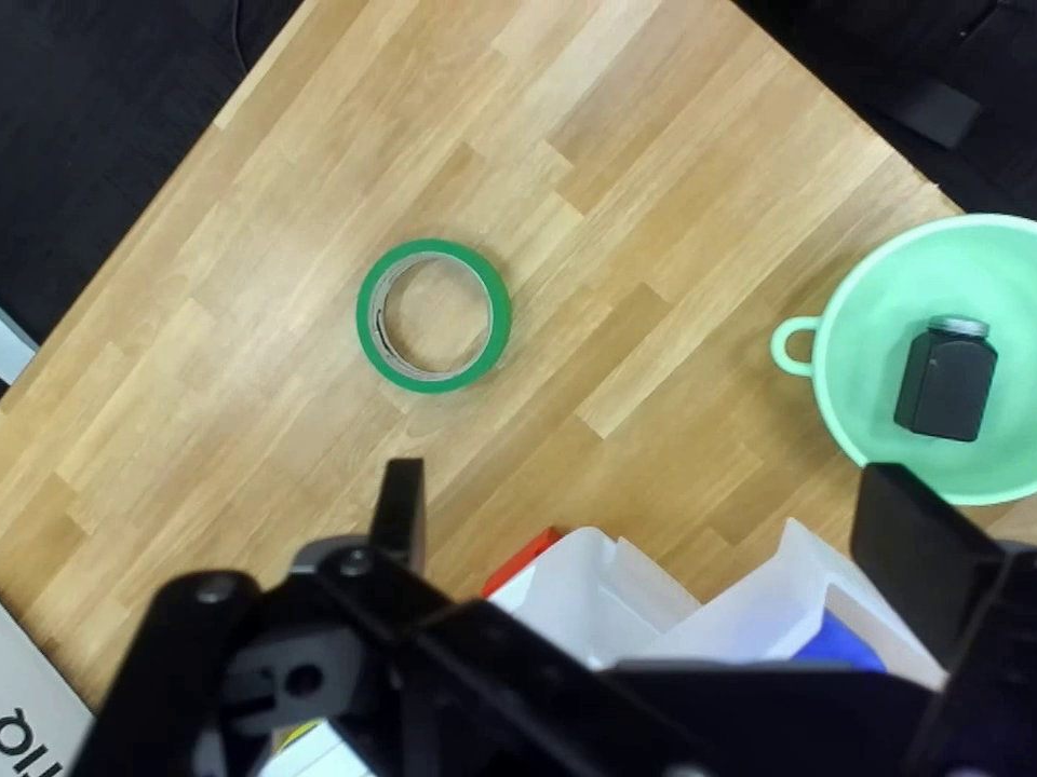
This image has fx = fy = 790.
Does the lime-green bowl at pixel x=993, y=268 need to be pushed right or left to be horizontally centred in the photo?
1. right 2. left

2. left

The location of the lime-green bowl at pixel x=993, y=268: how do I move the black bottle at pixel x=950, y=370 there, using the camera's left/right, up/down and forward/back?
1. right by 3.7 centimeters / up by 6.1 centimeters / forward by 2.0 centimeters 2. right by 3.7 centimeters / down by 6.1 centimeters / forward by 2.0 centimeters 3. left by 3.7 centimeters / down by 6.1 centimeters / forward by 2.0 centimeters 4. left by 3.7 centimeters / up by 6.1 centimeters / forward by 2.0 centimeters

1. right by 3.7 centimeters / up by 6.1 centimeters / forward by 2.0 centimeters

